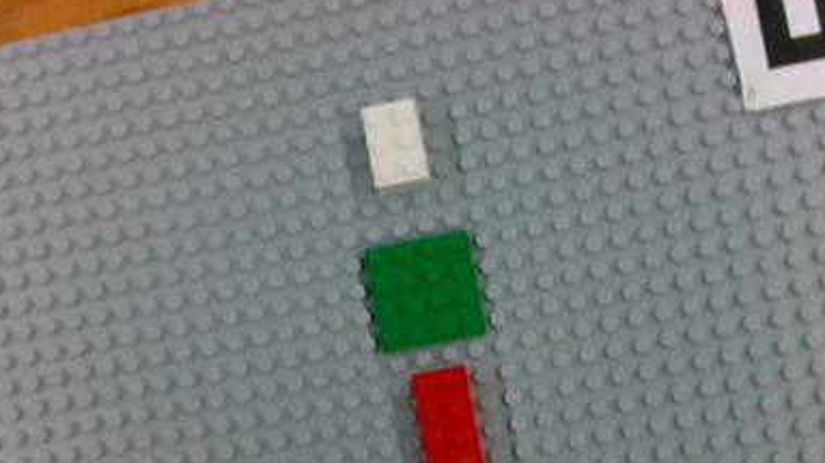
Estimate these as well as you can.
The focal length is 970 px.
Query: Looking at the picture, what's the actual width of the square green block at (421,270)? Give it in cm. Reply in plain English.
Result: The true width of the square green block at (421,270) is 3.2 cm.
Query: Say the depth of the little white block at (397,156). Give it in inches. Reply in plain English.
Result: The little white block at (397,156) has a depth from the camera of 11.2 in.
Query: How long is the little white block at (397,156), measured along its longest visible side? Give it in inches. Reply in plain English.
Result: The span of the little white block at (397,156) along its longest direction is 1.0 in.
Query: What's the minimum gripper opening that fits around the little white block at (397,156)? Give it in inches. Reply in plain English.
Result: To grasp the little white block at (397,156), the gripper must open about 0.6 in.
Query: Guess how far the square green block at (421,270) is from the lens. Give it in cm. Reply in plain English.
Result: The estimated depth of the square green block at (421,270) from the camera is 28.6 cm.
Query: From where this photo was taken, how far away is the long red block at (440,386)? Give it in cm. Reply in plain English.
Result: The long red block at (440,386) lies at roughly 27.8 cm from the camera.
